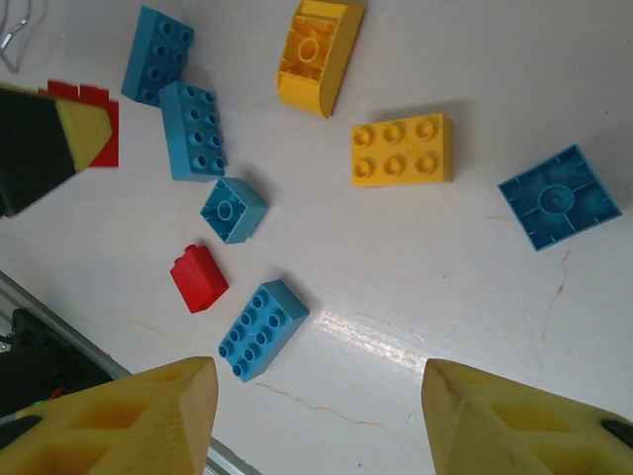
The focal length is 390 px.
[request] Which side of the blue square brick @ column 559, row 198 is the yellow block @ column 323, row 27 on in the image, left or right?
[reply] left
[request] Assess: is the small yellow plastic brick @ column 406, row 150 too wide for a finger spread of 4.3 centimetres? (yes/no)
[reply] no
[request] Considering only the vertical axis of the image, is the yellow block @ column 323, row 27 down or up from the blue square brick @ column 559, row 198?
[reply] up
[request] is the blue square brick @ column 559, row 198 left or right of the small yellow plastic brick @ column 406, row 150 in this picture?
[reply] right
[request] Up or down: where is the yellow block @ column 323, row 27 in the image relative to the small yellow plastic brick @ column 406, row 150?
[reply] up
